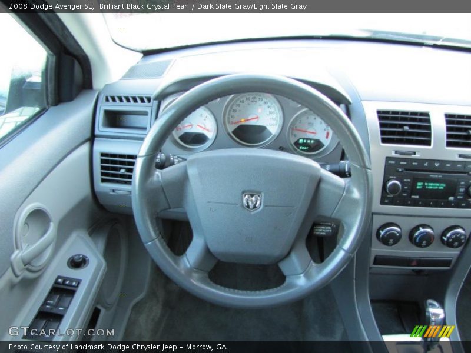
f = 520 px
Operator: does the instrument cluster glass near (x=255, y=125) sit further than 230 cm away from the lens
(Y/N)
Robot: N
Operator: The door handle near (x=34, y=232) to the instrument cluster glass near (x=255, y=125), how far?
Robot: roughly 43.8 cm
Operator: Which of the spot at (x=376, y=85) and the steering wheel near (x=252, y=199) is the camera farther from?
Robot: the spot at (x=376, y=85)
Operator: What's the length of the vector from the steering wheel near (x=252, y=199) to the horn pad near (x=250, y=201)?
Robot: roughly 0.4 cm
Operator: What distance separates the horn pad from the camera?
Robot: roughly 80.7 cm
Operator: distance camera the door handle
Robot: roughly 90.7 cm
